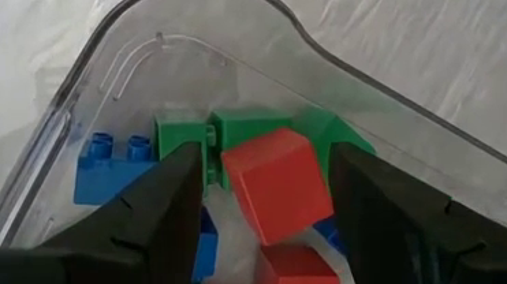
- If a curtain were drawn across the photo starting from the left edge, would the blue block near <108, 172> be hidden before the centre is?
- Yes.
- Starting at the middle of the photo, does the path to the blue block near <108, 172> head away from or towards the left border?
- Towards.
